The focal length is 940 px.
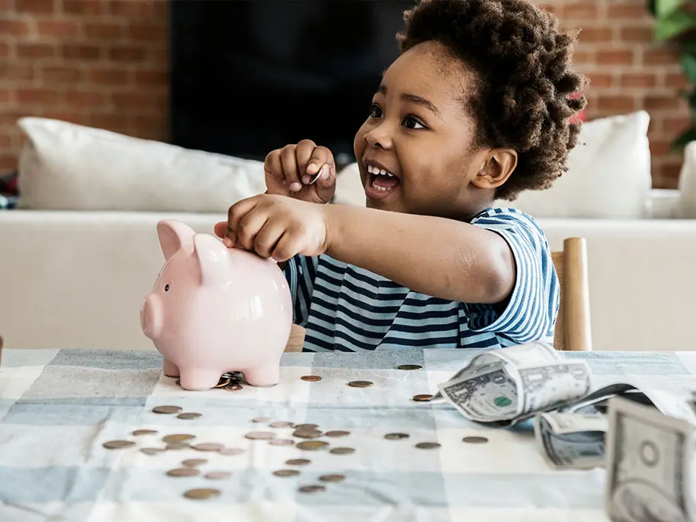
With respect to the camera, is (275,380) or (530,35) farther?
(530,35)

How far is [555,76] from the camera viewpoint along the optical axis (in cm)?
116

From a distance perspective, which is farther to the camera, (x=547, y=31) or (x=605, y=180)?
(x=605, y=180)

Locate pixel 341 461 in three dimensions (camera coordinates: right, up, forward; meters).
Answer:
(0.00, -0.13, 0.61)

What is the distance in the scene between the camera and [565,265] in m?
1.24

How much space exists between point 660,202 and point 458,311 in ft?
4.08

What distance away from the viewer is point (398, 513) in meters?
0.54

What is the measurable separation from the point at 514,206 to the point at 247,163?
23.9 inches

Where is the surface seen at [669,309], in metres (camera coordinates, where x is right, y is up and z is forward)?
(0.69, -0.10, 2.01)

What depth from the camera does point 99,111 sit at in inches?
187

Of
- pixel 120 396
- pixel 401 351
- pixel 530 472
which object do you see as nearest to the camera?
pixel 530 472

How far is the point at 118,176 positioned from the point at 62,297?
0.29m

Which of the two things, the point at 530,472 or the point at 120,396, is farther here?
the point at 120,396

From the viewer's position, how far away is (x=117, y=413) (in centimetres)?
72

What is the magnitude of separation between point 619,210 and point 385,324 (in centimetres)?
103

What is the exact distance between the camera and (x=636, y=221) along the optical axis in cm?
200

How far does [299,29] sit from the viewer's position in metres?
4.57

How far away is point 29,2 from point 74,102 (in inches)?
20.7

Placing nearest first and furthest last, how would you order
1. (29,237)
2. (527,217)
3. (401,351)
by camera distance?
(401,351) → (527,217) → (29,237)

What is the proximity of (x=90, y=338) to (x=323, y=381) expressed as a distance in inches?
56.5

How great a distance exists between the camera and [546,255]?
1067 millimetres

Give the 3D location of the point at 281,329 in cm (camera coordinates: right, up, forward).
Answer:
(-6, -6, 84)

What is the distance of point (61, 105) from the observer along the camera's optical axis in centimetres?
474
